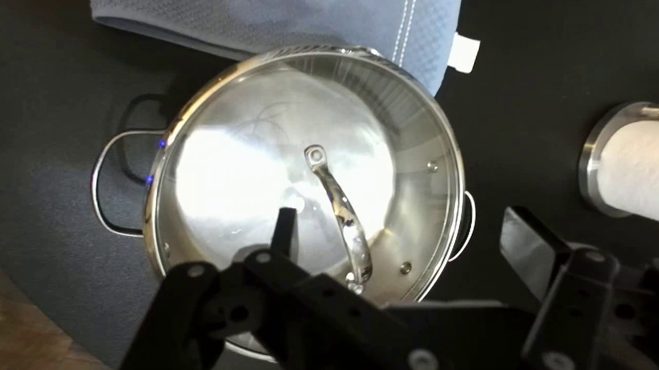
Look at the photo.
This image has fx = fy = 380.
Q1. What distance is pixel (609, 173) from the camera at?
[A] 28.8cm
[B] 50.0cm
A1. [B]

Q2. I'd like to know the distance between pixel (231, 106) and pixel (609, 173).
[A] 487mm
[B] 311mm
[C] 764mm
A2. [A]

